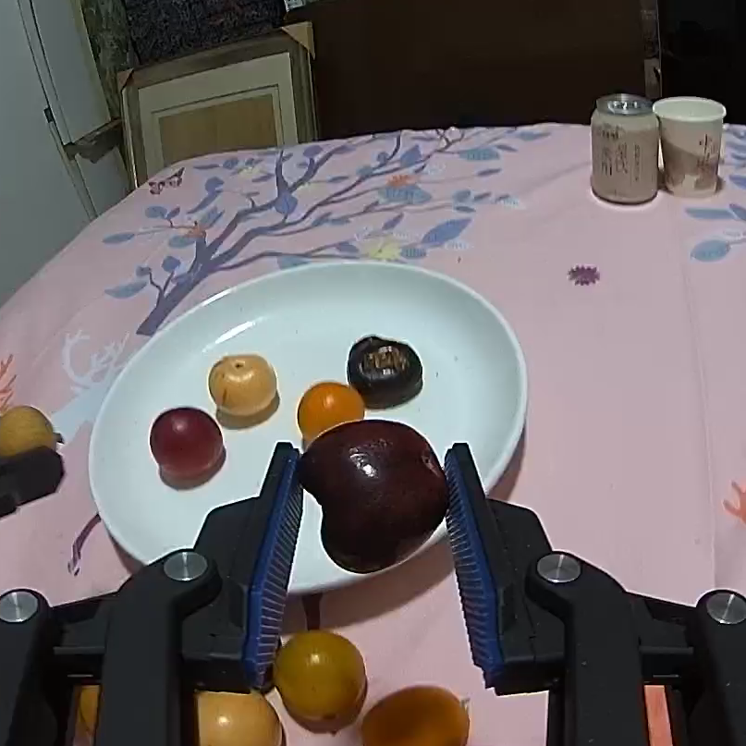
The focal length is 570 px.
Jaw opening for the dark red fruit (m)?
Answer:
Around 0.026 metres across.
